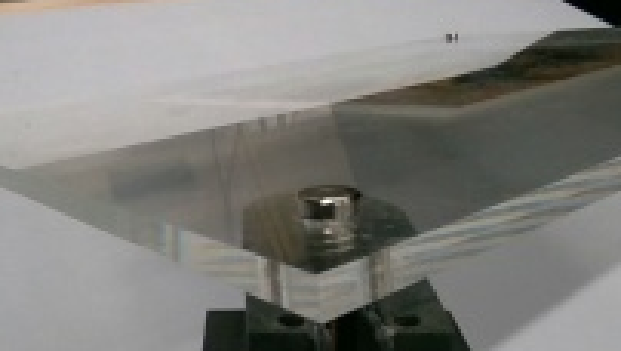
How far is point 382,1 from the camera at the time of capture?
496mm

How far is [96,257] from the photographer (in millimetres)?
218

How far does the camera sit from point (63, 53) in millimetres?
327

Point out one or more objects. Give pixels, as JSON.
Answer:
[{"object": "metal stud", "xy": [330, 201]}]

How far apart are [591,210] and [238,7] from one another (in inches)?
9.43

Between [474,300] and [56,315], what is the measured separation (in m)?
0.147

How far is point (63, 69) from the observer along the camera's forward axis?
31.4 cm

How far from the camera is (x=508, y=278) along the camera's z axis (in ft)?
0.859

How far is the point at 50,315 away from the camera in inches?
7.62

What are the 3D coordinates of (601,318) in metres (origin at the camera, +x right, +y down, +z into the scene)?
(0.108, 0.054, 0.256)

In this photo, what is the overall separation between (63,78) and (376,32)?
213 millimetres

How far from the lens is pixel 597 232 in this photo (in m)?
0.307

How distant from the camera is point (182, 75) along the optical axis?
338mm

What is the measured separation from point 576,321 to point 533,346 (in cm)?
2.8

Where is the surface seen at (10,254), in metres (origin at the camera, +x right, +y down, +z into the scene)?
(-0.099, 0.026, 0.210)
